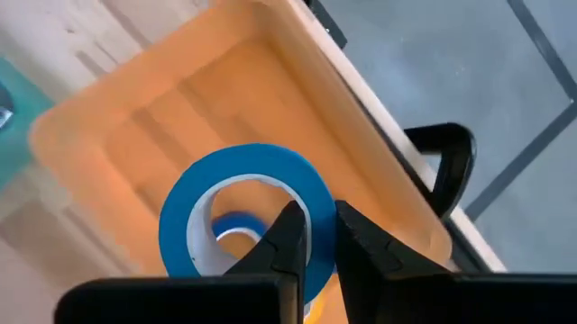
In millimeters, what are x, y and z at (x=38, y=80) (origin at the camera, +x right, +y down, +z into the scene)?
(-202, -65, 229)

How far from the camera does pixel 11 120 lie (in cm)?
22.6

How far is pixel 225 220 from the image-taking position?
237 millimetres

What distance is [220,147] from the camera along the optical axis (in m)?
0.257

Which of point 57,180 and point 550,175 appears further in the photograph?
point 550,175

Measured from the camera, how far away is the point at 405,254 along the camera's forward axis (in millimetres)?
66

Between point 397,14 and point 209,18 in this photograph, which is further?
point 397,14

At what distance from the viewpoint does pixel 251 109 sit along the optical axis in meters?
0.261

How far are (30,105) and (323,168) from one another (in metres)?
0.246

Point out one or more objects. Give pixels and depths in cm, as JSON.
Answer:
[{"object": "blue tape roll", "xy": [236, 218], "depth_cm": 23.8}]

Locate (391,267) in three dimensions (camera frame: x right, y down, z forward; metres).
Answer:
(0.021, 0.022, 0.060)

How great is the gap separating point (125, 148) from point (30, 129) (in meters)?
0.072

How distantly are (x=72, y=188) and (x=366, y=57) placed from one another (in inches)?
46.83

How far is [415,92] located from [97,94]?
1285 millimetres

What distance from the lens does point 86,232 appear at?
23.8cm

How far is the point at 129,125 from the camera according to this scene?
0.242 m

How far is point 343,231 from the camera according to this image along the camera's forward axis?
0.276 feet

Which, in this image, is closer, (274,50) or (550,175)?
(274,50)
